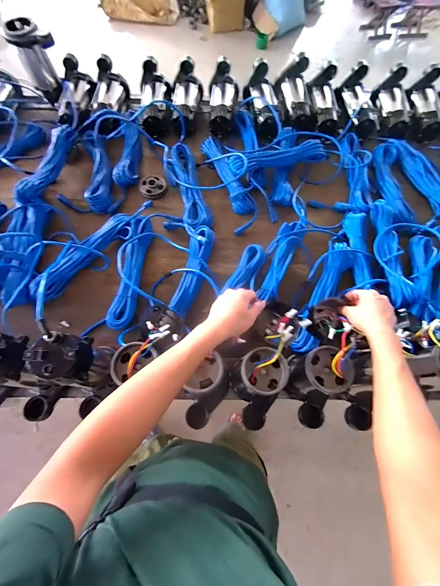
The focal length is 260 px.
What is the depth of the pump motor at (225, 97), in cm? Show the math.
Edges: (223, 56), (223, 138)
Physical size ≈ 32.0 cm
Size in the image = 138 - 56 = 82 px
Distance from the camera = focal length · physical size / size in the image = 260 · 32.0 / 82 = 101.5 cm
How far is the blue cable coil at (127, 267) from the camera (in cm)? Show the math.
Edges: (141, 218), (114, 330)
Physical size ≈ 33.4 cm
Size in the image = √((141 - 114)² + (330 - 218)²) = 115 px
Distance from the camera = focal length · physical size / size in the image = 260 · 33.4 / 115 = 75.5 cm
